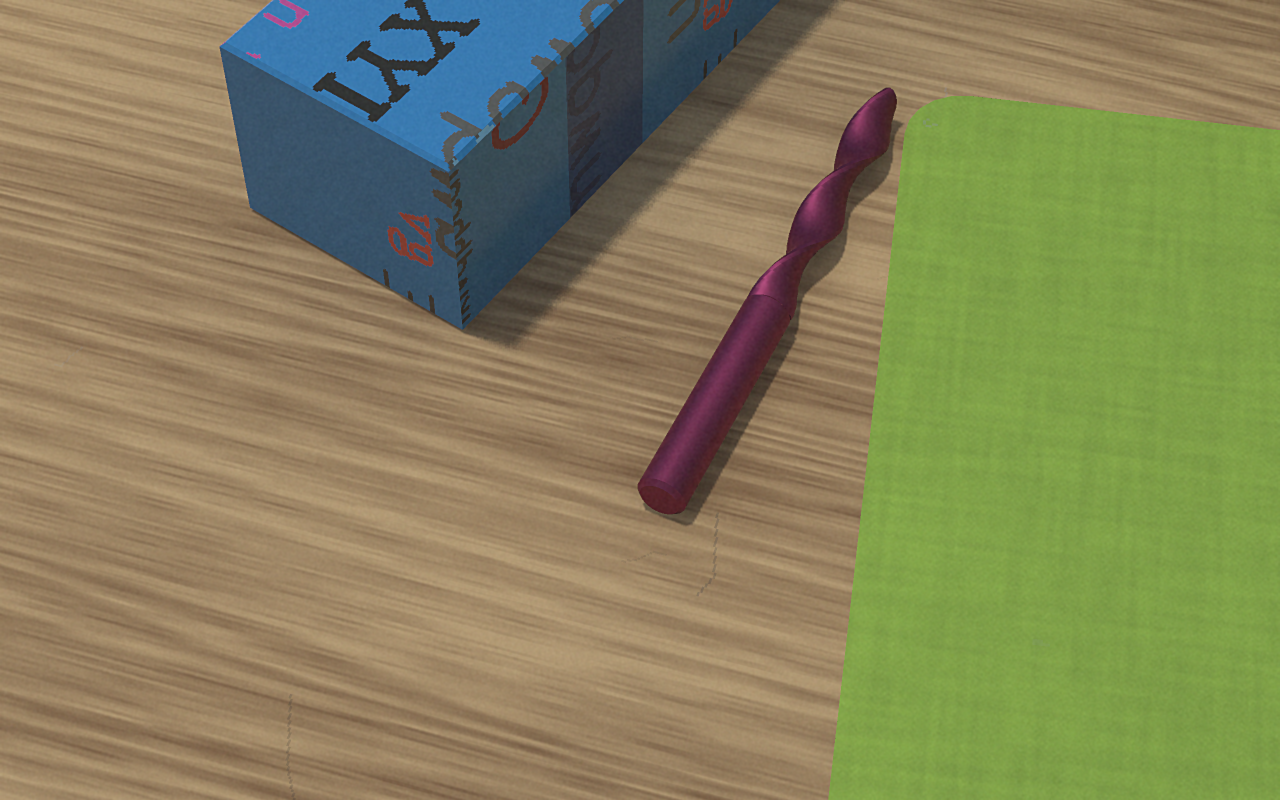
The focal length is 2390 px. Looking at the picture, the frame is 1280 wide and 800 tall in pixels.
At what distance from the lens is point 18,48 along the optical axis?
0.444 meters

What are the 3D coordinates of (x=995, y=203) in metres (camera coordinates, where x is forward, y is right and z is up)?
(0.422, 0.063, 0.035)

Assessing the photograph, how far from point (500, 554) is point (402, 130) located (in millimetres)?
69

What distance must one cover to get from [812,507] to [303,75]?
0.107m

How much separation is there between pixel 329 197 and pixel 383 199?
15 mm

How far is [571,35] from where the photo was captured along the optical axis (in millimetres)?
389

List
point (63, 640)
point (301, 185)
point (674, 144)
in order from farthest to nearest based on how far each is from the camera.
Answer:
point (674, 144) > point (301, 185) > point (63, 640)

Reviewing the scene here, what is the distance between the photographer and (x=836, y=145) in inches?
16.94

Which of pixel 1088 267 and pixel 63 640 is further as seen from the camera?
pixel 1088 267

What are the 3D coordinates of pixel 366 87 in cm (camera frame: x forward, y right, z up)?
(38.2, -4.4, 5.0)

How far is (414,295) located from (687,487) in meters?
0.062

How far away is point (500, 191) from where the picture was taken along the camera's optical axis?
1.281 ft

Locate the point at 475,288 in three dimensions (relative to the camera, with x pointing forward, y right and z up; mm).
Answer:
(400, -28, 19)

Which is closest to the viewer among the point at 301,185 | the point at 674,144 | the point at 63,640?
the point at 63,640

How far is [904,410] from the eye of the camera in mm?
394

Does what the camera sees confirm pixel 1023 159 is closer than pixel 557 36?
No

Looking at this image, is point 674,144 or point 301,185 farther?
point 674,144

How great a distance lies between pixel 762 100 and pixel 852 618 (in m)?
0.111

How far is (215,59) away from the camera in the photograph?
443mm

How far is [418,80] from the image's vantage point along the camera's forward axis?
38.3 cm

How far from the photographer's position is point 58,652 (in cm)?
36.6

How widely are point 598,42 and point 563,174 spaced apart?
0.082ft

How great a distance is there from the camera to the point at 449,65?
38.5 cm
